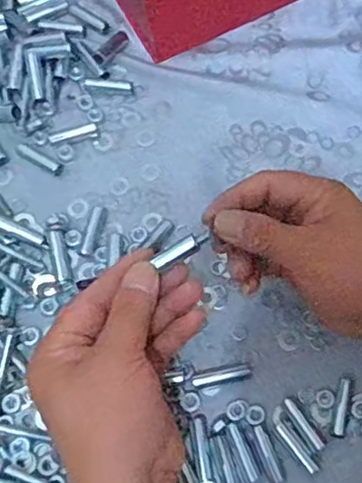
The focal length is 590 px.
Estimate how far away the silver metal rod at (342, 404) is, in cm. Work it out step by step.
Endpoints: (346, 377), (337, 436)
True size ≈ 4.1 cm
Size in the image = √((346 - 337)² + (436 - 377)²) = 60 px
Depth = focal length × true size / size in the image = 590 × 4.1 / 60 = 40.3 cm
